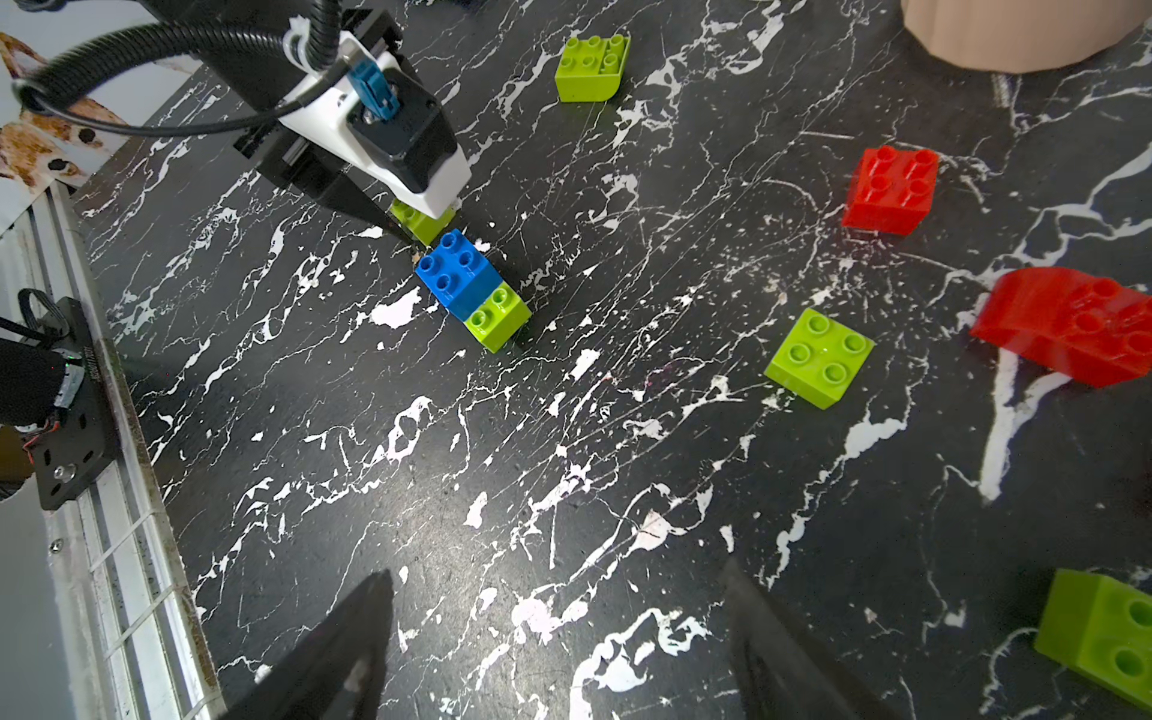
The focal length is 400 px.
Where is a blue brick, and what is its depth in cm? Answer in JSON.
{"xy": [458, 273], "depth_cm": 20.8}
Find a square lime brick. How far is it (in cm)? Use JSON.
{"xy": [818, 361], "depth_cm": 18.5}
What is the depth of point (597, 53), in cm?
27.9
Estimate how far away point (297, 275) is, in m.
0.323
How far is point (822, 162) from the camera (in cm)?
23.4
